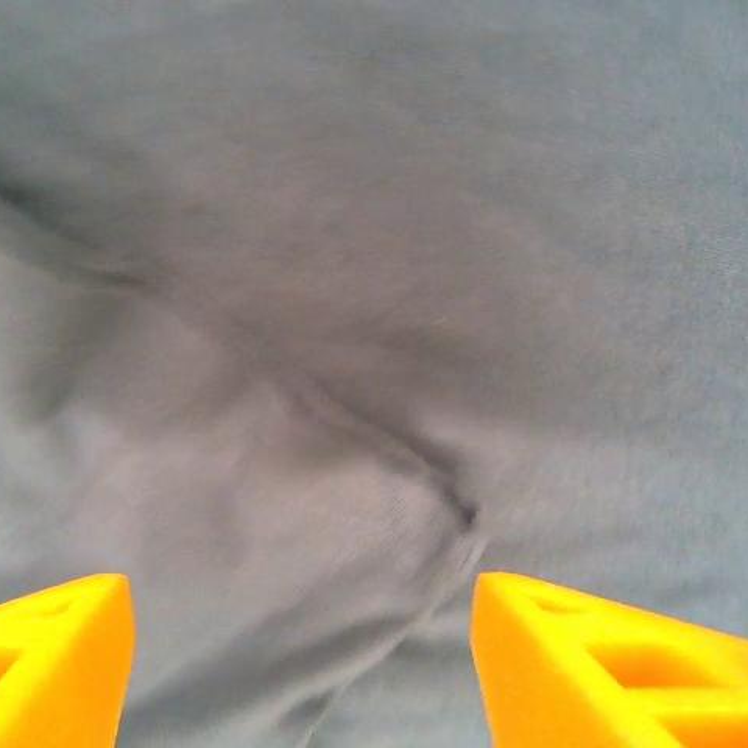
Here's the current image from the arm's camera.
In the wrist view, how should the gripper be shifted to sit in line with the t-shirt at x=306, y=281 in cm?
right 0.1 centimeters, then up 3.4 centimeters
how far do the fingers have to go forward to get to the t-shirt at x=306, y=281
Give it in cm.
approx. 5.4 centimeters
